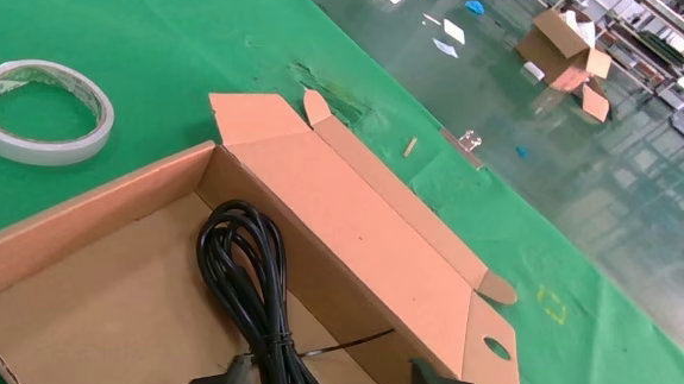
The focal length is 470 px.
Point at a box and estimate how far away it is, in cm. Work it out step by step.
Location: (553, 45)
Edges: (530, 30), (588, 78)
Span in the image = sqrt((588 - 530)**2 + (78 - 30)**2) = 75 px
Physical span ~ 62.9 cm
Distance from the camera = focal length * physical span / span in the image = 470 * 62.9 / 75 = 394.2 cm
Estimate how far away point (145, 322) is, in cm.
28.1
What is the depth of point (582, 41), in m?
3.652
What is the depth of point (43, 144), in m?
0.305
